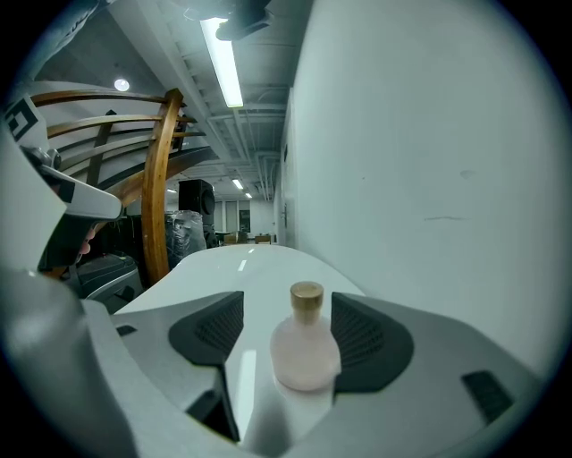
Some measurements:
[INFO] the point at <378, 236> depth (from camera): 24.5 cm
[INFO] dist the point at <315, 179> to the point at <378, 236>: 42.0 cm
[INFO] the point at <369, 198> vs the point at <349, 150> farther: the point at <349, 150>
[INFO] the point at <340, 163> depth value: 36.6 cm
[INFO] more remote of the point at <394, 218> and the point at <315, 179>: the point at <315, 179>
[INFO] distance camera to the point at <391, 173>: 20.0 cm
